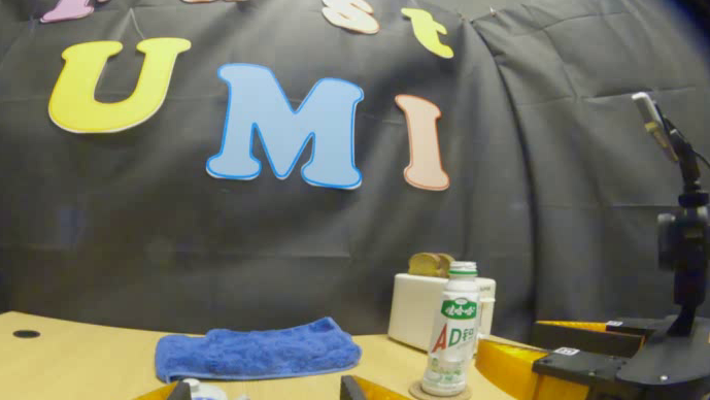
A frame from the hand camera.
- distance from camera to the spot at (343,354)? In millimetres, please. Leave out the unit.
= 520
- What's the depth of the spot at (437,367) in this frame? In millimetres, please. Leave out the unit.
= 392
- How far into the scene is the spot at (283,340), counting from the camera? In millimetres, please. Leave out the unit.
= 544
- Need depth of the spot at (320,309) from the camera. In millimetres, please. Leave out the unit.
= 726
- Give an estimate of the distance between the spot at (20,162) and the spot at (337,385). In millimetres, please. Leave out the unit.
= 832
- Of the two, the spot at (74,344) and the spot at (20,162), which one is farther back?
= spot at (20,162)
- Give me the depth of the spot at (337,385). In millimetres, please. Leave out the unit.
= 427
- Quick check: how far is the spot at (320,309) from the spot at (74,344)? In millimetres, please. Leave out the unit.
= 538
